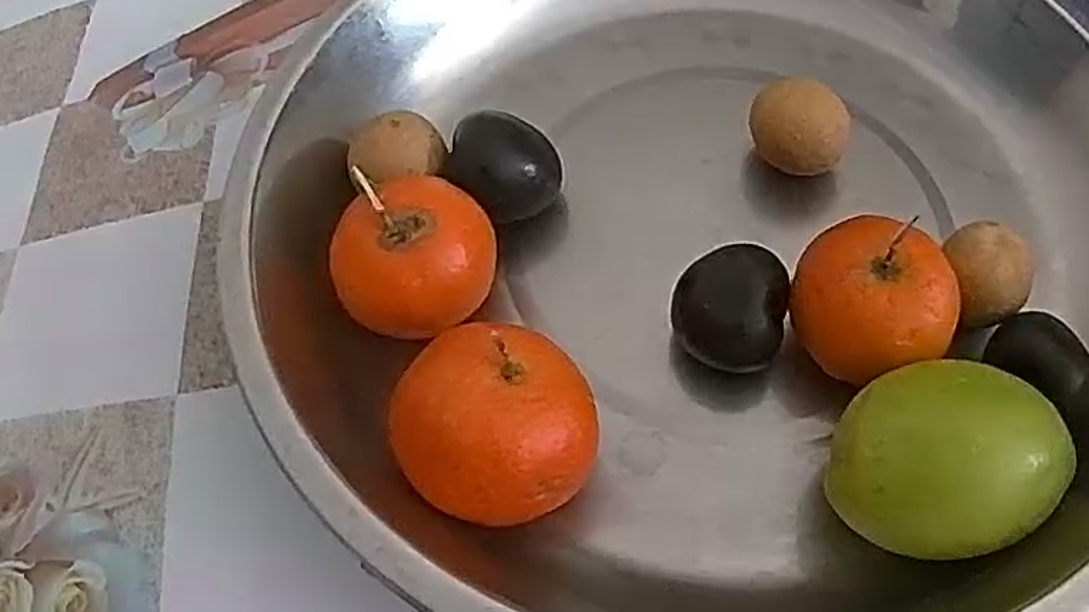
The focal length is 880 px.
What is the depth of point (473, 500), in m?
0.160
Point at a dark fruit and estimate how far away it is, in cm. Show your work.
Position in the image: (727, 311)
Opposite edges: (721, 369), (736, 243)
Size in pixels = √((736 - 721)² + (369 - 243)²) = 127 px
Physical size ≈ 2.7 cm
Distance from the camera = focal length × physical size / size in pixels = 880 × 2.7 / 127 = 18.7 cm
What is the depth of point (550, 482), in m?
0.160
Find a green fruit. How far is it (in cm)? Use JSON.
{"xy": [949, 460], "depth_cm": 14.3}
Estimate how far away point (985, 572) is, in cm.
15.2
